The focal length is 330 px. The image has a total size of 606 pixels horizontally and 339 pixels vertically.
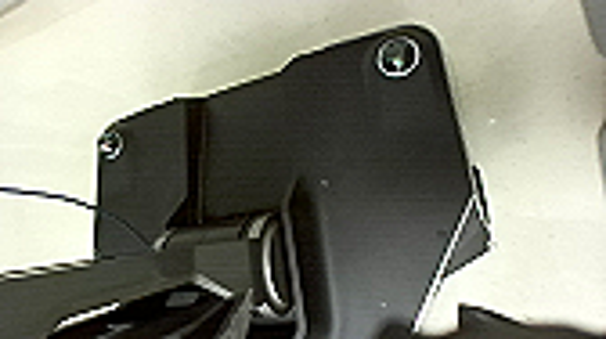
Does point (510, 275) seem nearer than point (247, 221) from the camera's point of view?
No

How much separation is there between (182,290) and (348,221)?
21.0cm

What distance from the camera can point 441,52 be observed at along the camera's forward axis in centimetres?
41.3

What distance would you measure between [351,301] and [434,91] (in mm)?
283

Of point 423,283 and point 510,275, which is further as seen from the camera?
point 510,275

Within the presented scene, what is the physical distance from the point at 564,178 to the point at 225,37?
821mm

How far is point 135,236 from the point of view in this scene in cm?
56.5

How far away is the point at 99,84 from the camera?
1.028 meters

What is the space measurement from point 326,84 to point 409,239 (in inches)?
9.36

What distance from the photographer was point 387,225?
408 mm

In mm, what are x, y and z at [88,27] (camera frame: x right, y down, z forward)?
(-697, -466, 1060)

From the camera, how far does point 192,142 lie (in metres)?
0.574

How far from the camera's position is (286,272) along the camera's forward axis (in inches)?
15.68

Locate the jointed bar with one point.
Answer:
(135, 275)

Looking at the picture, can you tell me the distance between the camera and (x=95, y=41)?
1.043 m

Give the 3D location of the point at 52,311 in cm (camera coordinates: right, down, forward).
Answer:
(-16.4, 9.4, 21.4)

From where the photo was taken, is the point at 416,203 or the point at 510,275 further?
the point at 510,275

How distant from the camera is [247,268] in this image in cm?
35.9
